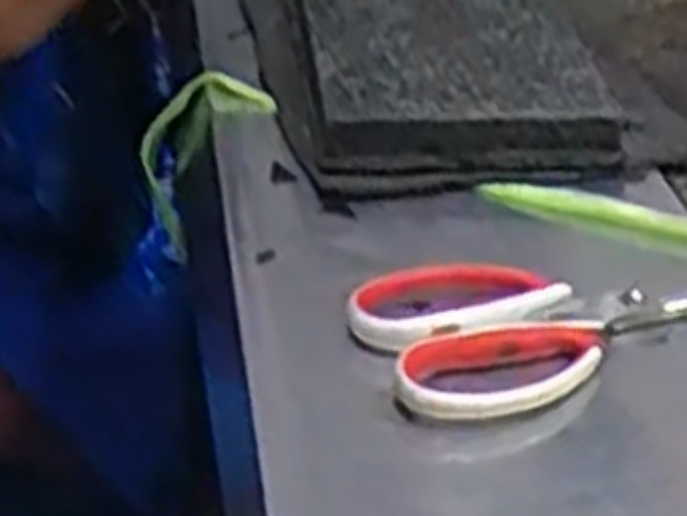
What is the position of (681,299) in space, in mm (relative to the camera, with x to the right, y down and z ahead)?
(160, 19, 670)

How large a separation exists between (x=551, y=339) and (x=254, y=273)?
148mm

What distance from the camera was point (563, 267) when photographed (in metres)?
0.709

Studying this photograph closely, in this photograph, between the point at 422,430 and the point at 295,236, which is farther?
the point at 295,236

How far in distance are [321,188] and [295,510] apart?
262 millimetres

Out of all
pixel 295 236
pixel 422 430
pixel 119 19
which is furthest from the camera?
pixel 119 19

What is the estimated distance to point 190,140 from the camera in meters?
0.855

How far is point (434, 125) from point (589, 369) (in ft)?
0.657

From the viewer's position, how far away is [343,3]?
0.881m

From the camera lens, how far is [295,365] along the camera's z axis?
627mm

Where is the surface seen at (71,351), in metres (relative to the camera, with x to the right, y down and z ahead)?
(-0.193, 0.068, 1.075)

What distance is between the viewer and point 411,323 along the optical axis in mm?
629

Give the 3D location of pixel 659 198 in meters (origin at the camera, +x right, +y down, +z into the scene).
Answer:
(0.169, -0.032, 0.761)

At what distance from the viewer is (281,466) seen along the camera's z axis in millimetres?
556

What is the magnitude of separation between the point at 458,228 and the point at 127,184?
14.97 inches

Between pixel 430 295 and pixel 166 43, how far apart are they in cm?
69.3

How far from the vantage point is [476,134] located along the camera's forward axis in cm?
76.7

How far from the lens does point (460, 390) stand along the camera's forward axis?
2.005 ft

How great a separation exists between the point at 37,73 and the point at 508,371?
65.3 cm

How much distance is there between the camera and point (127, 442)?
1083 millimetres

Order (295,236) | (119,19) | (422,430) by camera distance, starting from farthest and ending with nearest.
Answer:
(119,19) → (295,236) → (422,430)

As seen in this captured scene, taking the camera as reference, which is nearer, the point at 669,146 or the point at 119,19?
the point at 669,146
